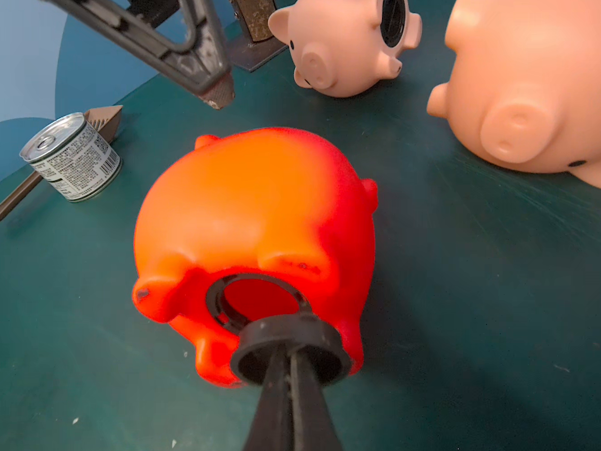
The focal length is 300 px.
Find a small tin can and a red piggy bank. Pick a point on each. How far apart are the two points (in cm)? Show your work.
Small tin can: pixel (69, 152), depth ≈ 32.2 cm
Red piggy bank: pixel (254, 244), depth ≈ 9.2 cm
Gap in the image plane ≈ 22.6 cm
Depth gap = 32.2 - 9.2 = 23.0 cm
Distance = √(gap in the image plane² + depth gap²) = √(22.6² + 23.0²) = 32.2 cm
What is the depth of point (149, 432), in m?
0.17
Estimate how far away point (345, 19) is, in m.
0.25
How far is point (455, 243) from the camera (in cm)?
18.1
